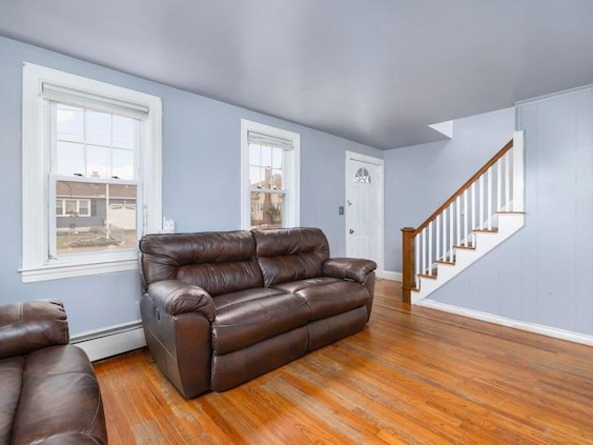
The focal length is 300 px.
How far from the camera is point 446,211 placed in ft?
12.9

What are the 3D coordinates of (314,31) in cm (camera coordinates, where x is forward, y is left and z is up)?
(190, -12, 123)

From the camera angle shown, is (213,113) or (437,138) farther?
(437,138)

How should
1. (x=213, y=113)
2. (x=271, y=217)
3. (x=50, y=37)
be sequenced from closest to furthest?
(x=50, y=37)
(x=213, y=113)
(x=271, y=217)

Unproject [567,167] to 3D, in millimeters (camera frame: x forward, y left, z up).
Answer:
(2810, -2649, 535)

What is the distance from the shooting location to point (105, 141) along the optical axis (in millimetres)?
2559

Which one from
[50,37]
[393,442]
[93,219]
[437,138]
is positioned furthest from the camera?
[437,138]

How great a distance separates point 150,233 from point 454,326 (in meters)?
3.19

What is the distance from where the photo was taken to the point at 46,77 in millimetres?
2203

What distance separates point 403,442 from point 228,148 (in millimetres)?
2861

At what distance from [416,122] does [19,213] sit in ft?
13.2

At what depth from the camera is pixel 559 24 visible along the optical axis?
1.80m

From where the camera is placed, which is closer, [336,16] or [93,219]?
[336,16]

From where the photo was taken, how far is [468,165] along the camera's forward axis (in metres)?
4.33

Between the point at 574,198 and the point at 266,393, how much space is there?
329cm

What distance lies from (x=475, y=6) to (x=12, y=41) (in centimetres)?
301

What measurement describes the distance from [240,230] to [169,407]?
5.36 ft

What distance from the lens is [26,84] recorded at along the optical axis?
214 centimetres

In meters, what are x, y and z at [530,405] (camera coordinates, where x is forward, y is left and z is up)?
(1.80, -1.46, -1.14)

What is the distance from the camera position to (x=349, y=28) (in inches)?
73.9

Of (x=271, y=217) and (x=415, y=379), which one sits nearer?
(x=415, y=379)

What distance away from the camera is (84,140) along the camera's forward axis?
2456 millimetres

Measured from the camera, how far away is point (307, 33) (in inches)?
75.6
